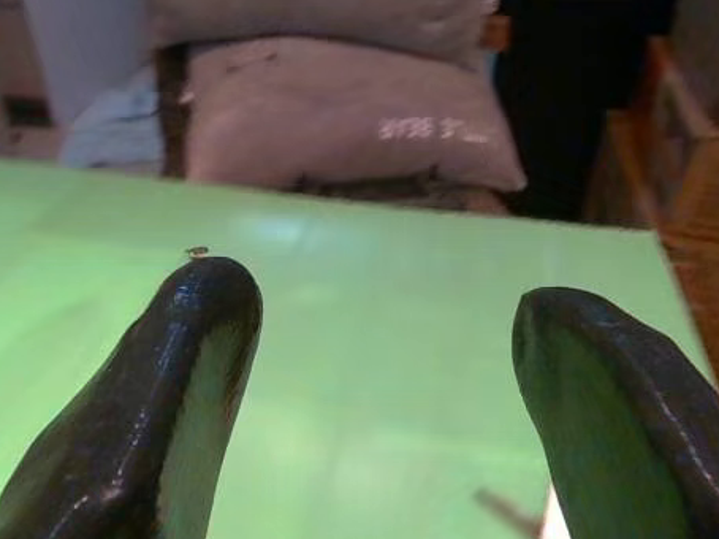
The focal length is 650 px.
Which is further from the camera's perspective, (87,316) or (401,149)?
(401,149)

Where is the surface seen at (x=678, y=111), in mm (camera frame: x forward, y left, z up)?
(907, -446, 221)

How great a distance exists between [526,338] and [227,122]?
718 millimetres

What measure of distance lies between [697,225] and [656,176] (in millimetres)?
112

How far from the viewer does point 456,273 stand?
17.84 inches

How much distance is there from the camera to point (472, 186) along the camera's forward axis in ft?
2.628

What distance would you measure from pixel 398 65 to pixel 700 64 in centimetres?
44.5

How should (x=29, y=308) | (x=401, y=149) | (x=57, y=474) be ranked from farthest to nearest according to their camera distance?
(x=401, y=149) > (x=29, y=308) > (x=57, y=474)

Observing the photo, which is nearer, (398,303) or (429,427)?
(429,427)

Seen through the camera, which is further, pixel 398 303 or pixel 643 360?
pixel 398 303

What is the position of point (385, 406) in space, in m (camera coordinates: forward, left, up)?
(0.360, -0.014, -0.076)

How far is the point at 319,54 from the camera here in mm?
805

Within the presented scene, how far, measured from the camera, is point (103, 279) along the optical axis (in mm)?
435

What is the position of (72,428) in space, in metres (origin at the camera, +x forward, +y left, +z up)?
(0.062, 0.028, -0.016)

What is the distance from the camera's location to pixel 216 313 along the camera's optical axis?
83mm

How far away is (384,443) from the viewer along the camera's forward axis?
341 mm

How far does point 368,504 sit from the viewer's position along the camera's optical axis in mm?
314

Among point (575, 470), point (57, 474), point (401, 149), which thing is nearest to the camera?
point (57, 474)

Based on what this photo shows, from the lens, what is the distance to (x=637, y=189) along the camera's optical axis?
0.985 meters

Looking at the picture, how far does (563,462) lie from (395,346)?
30.6 cm

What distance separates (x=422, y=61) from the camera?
32.65 inches

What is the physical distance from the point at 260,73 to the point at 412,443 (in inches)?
22.94

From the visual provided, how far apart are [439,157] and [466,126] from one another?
56mm
